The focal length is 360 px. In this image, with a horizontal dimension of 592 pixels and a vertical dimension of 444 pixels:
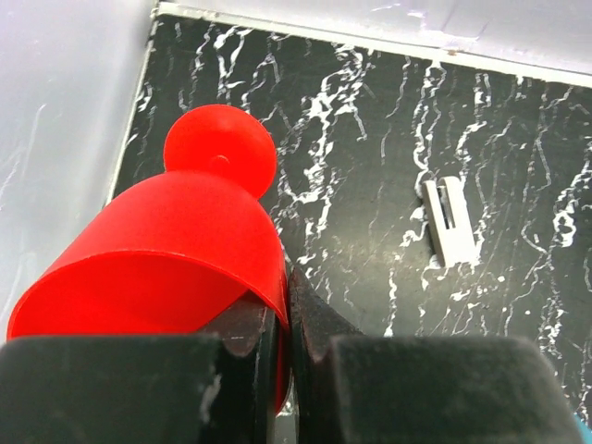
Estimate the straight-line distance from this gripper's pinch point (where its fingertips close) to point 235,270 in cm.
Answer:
5.2

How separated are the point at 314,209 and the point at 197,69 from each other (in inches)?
9.65

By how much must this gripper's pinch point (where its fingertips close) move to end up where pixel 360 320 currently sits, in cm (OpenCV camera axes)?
(8.8, 9.7, 29.0)

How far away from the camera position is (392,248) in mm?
443

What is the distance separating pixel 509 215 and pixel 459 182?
0.082 metres

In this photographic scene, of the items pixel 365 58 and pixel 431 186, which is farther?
pixel 365 58

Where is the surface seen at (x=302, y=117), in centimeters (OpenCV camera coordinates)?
(1.6, -13.8, 46.6)

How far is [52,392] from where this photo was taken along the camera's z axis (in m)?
0.031

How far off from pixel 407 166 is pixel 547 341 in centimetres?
26.3

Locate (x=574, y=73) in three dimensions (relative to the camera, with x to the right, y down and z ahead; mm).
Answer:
(354, -187, 444)

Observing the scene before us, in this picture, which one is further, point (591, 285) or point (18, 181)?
point (591, 285)

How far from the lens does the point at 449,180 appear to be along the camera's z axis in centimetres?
41.8

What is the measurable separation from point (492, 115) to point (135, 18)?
0.485 meters

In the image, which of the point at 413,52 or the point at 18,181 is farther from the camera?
the point at 413,52

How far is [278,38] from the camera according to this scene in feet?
1.568

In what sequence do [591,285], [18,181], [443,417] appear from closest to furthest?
[443,417] < [18,181] < [591,285]

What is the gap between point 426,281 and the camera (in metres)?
0.436

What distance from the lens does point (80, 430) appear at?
29 millimetres

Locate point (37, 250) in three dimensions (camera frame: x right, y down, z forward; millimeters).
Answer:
(-288, 29, 410)

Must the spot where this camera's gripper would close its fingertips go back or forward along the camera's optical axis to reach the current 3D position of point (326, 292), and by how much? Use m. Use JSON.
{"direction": "forward", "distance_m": 0.295}

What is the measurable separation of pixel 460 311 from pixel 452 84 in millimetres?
282

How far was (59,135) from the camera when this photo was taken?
15.88 inches

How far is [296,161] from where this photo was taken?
461 millimetres

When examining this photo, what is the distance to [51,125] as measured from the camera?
0.389 metres

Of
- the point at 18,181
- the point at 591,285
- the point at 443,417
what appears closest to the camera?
the point at 443,417

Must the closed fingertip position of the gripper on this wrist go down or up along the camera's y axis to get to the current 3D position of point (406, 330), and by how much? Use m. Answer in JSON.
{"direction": "down", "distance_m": 0.109}

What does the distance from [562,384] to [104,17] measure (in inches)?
27.28
